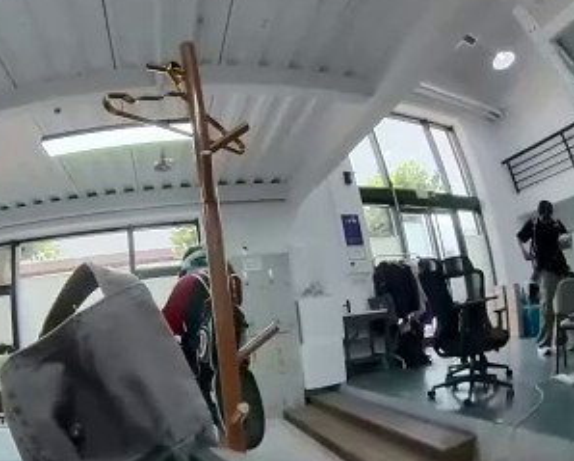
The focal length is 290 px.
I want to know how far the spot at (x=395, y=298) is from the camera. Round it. 412 centimetres.
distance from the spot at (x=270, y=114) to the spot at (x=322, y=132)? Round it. 64 centimetres.
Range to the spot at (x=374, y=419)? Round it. 209 centimetres.
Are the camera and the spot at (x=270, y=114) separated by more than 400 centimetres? No.
